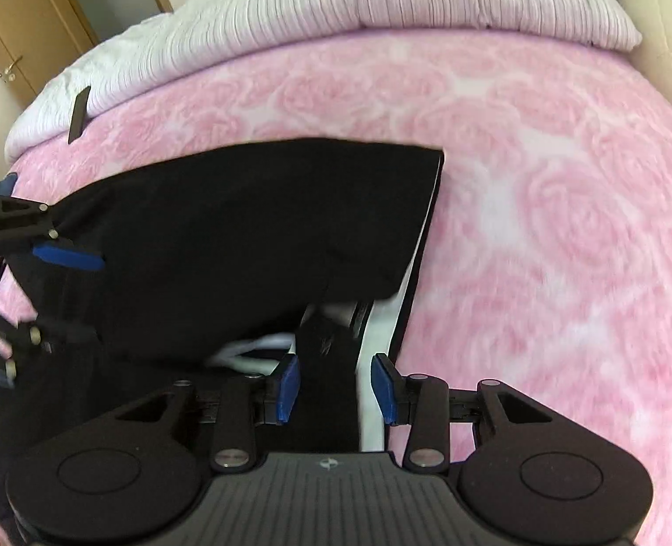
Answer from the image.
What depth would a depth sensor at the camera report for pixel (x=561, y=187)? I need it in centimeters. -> 23.5
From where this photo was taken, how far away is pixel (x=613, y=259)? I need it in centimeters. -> 19.2
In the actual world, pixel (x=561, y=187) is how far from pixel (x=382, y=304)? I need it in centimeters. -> 20.0
